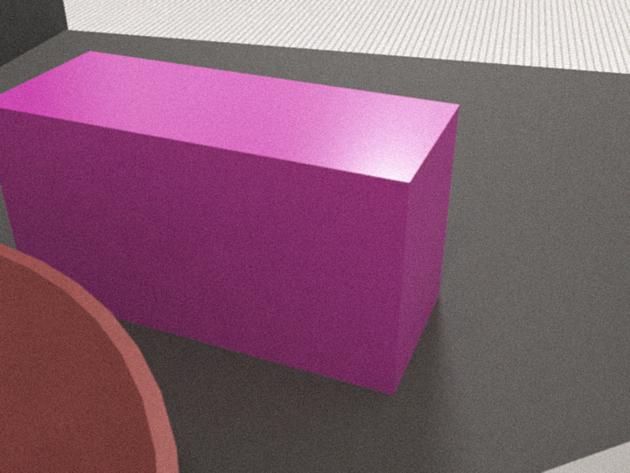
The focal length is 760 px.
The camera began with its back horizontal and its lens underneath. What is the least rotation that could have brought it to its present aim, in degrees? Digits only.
58
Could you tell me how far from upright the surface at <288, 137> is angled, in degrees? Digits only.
90
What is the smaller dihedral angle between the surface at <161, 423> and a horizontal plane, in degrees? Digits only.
0
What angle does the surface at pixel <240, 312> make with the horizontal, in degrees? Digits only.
90
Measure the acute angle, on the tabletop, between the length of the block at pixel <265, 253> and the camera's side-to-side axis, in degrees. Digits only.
22
